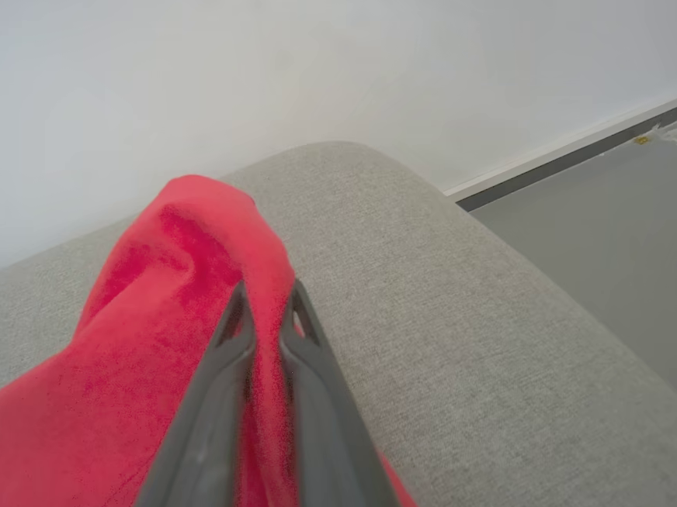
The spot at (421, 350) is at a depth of 8.0 inches.
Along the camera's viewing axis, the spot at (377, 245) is 10.6 inches out.
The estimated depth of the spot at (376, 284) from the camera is 9.5 inches.
